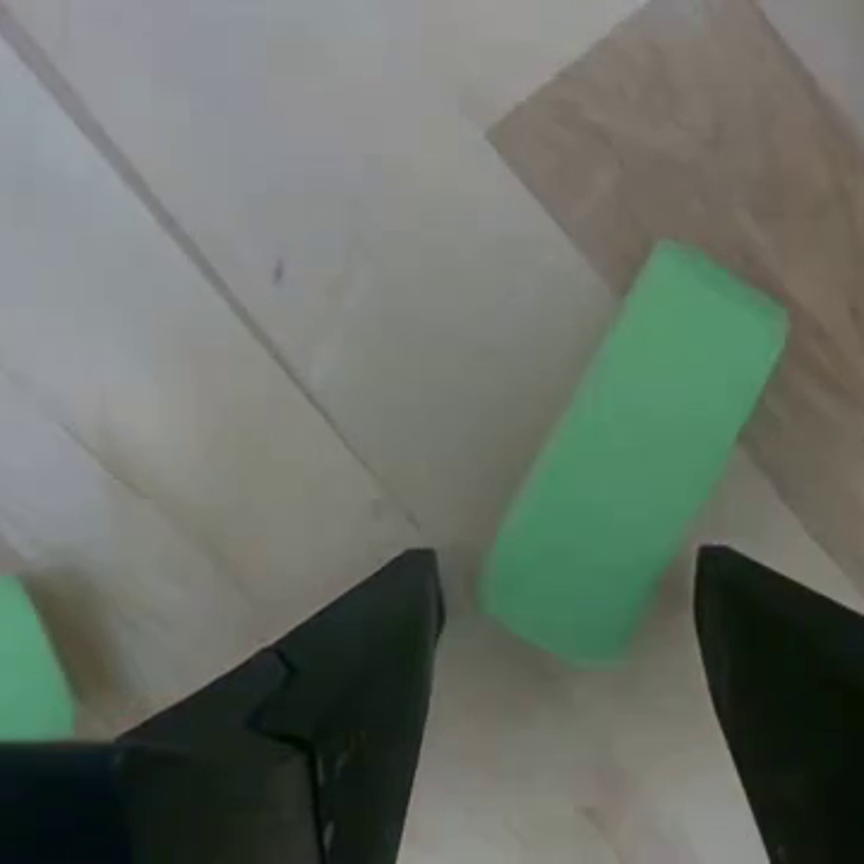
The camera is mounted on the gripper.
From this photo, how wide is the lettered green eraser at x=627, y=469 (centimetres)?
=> 2.1 centimetres
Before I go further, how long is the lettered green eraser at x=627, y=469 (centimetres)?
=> 5.4 centimetres
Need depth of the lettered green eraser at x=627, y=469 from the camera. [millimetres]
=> 98 millimetres
